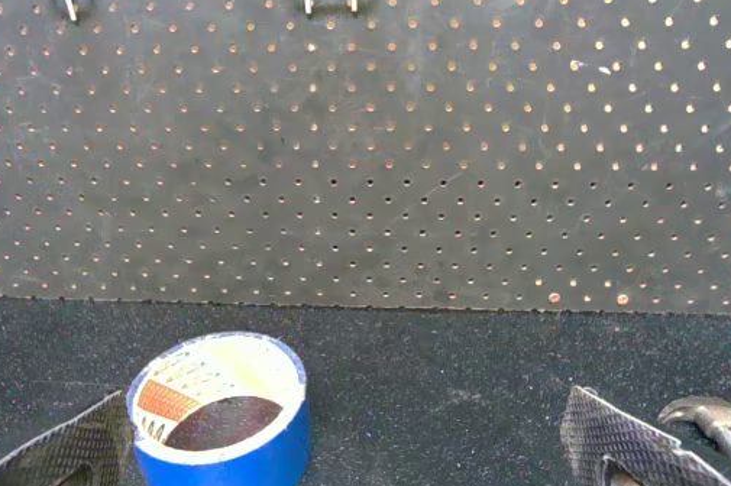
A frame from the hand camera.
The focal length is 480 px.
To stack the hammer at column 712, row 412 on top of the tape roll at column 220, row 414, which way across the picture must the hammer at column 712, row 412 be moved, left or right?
Left
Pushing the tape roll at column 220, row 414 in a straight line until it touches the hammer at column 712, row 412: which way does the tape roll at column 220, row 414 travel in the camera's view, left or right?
Right
